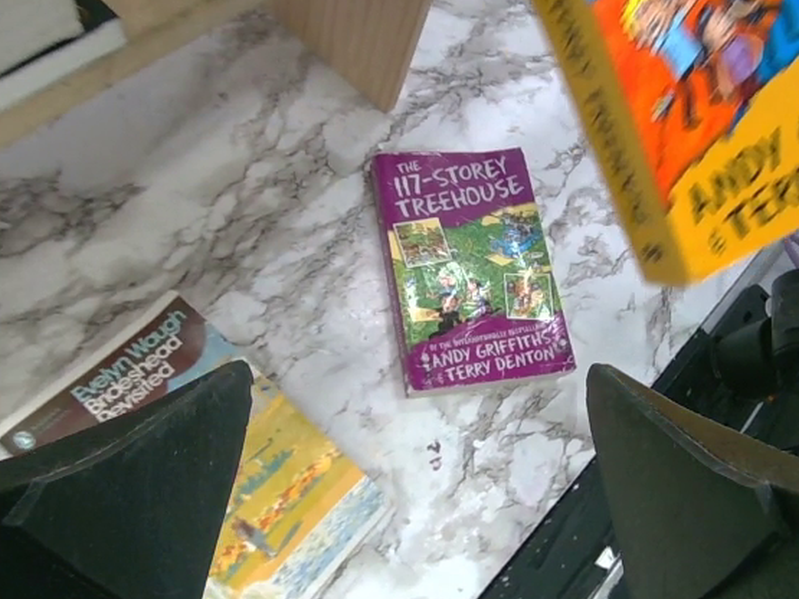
Is the purple book at column 478, row 316 more than 0.097 m wide, edge to edge? Yes.
